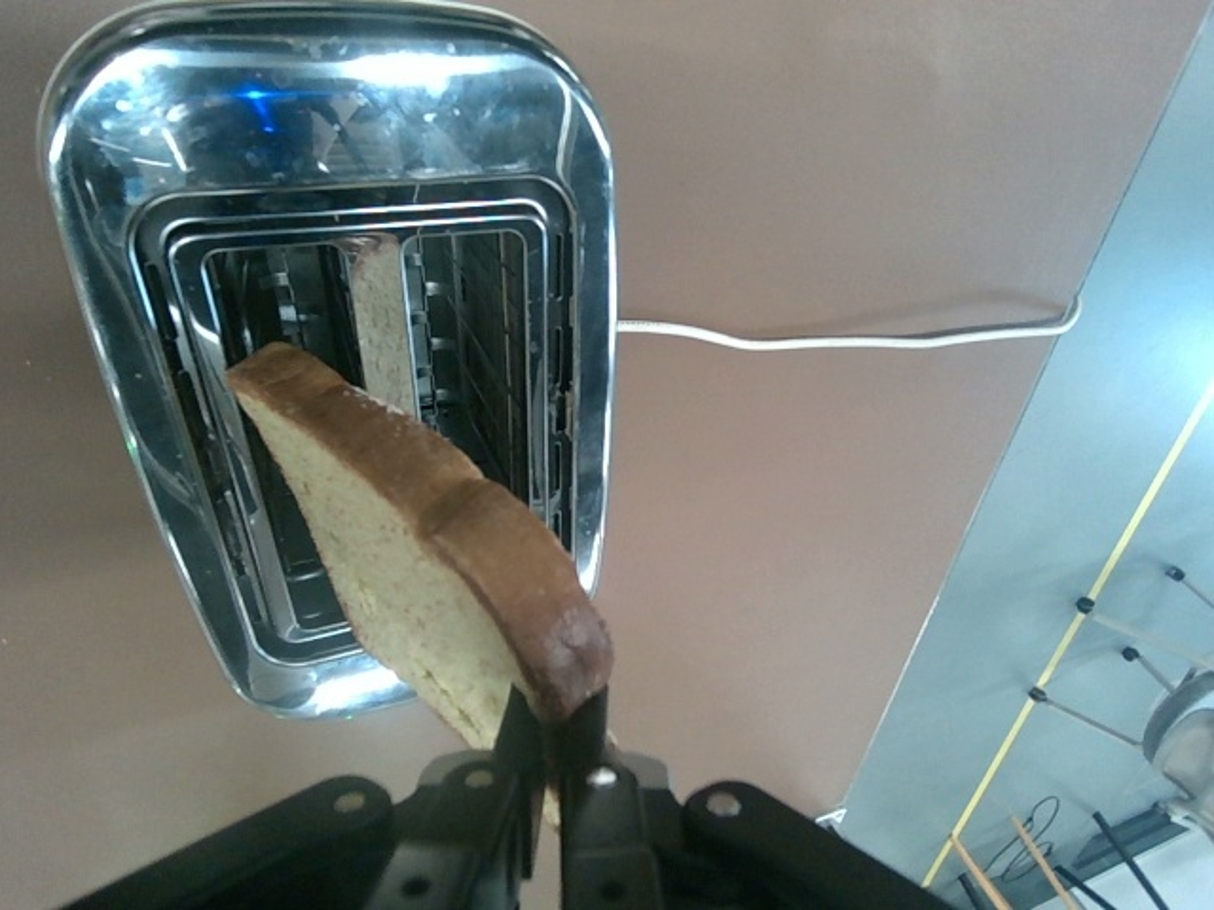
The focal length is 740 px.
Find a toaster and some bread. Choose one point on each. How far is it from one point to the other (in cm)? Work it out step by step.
Toaster: pixel (368, 184), depth ≈ 19.6 cm
Bread: pixel (458, 588), depth ≈ 14.4 cm
Gap in the image plane ≈ 10.5 cm
Depth gap = 19.6 − 14.4 = 5.2 cm
Straight-line distance = √(gap in the image plane² + depth gap²) = √(10.5² + 5.2²) = 11.7 cm
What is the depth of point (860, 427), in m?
0.60
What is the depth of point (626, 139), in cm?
40.4
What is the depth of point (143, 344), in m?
0.20
